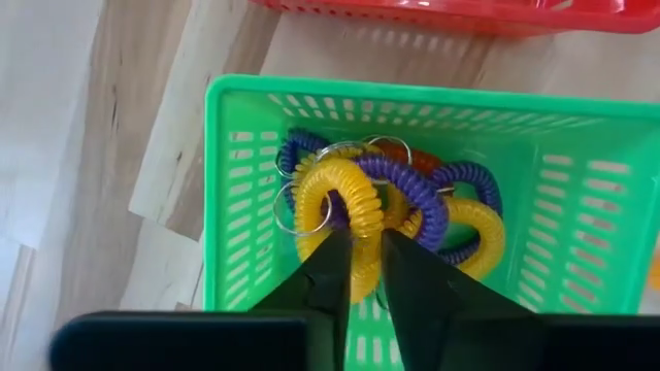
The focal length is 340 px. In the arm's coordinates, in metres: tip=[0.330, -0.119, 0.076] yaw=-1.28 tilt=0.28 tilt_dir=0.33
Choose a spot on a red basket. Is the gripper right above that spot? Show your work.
Red basket: at (517, 19)
Where the gripper would land: (362, 243)
Offset right in the picture: about 0.045 m
Offset up in the picture: about 0.071 m
Picture right, in the arm's axes = (cos(yaw), sin(yaw)) = (cos(-1.28), sin(-1.28)) = (0.287, -0.958)
Picture up, in the arm's axes = (-sin(yaw), cos(yaw)) = (0.958, 0.287)
Move = offset right * picture right + offset up * picture up = 0.045 * (0.287, -0.958) + 0.071 * (0.958, 0.287) = (0.081, -0.023) m
Goal = tip + move = (0.330, -0.119) + (0.081, -0.023) = (0.411, -0.142) m
Distance to move = sqrt(0.081^2 + (-0.023)^2) = 0.084 m
Lined up (within 0.02 m)? 0.084 >= 0.02, so no
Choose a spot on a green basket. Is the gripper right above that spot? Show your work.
Green basket: at (567, 148)
Where the gripper would land: (362, 243)
Offset right in the picture: about 0.087 m
Offset up in the picture: about 0.033 m
Picture right, in the arm's axes = (cos(yaw), sin(yaw)) = (cos(-1.28), sin(-1.28)) = (0.287, -0.958)
Picture up, in the arm's axes = (-sin(yaw), cos(yaw)) = (0.958, 0.287)
Move = offset right * picture right + offset up * picture up = 0.087 * (0.287, -0.958) + 0.033 * (0.958, 0.287) = (0.057, -0.074) m
Goal = tip + move = (0.330, -0.119) + (0.057, -0.074) = (0.387, -0.193) m
Distance to move = sqrt(0.057^2 + (-0.074)^2) = 0.093 m
Lined up (within 0.02 m)? 0.093 >= 0.02, so no
